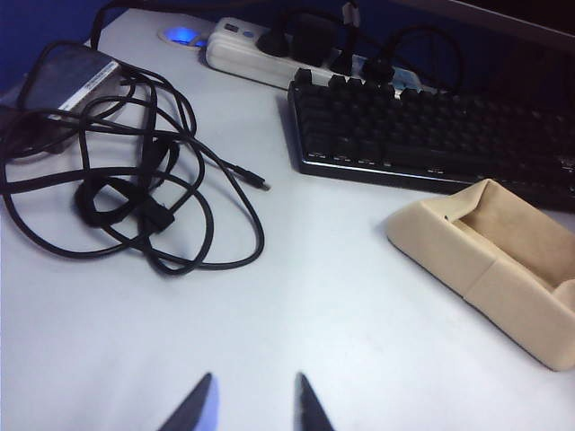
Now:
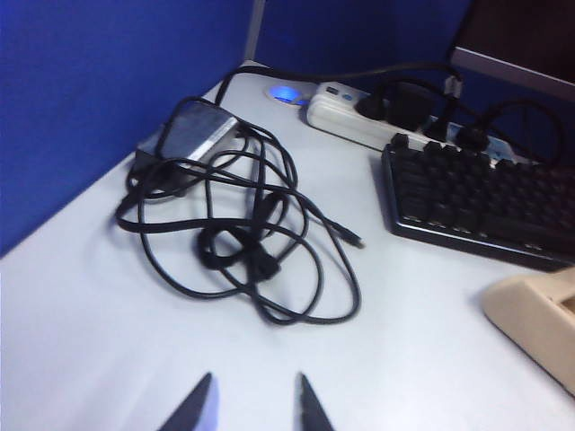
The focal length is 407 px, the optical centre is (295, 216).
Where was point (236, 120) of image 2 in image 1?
[118, 64]
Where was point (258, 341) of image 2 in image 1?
[151, 295]
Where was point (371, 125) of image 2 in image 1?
[275, 62]
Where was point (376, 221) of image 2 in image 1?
[284, 162]
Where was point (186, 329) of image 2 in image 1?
[66, 293]
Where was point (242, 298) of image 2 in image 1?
[132, 253]
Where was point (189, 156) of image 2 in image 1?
[59, 106]
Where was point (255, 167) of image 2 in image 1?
[146, 115]
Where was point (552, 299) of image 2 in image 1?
[448, 218]
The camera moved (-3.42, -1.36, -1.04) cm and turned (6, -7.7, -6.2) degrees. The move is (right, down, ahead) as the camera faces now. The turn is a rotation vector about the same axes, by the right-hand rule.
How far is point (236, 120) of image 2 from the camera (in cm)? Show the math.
In image 1: (118, 64)
Lens distortion: small
With the camera's turn undone = (118, 64) rotated by (-6, 7.7, 6.2) degrees = (198, 103)
Shift in x = 198 − 236 = -38 px
Pixels from centre = 198 − 295 = -97 px
Depth = (focal length × move right − pixels from centre × move ahead) ÷ shift = (407 × (-3.42) − (-97) × (-1.04)) ÷ (-38) = (-1391.94 − 100.88) ÷ (-38) = -1492.82 ÷ (-38) = 39.3 cm
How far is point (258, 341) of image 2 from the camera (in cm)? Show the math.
In image 1: (151, 295)
Lens distortion: small
With the camera's turn undone = (151, 295) rotated by (-6, 7.7, 6.2) degrees = (198, 323)
Shift in x = 198 − 258 = -60 px
Pixels from centre = 198 − 295 = -97 px
Depth = (focal length × move right − pixels from centre × move ahead) ÷ shift = (407 × (-3.42) − (-97) × (-1.04)) ÷ (-60) = (-1391.94 − 100.88) ÷ (-60) = -1492.82 ÷ (-60) = 24.9 cm
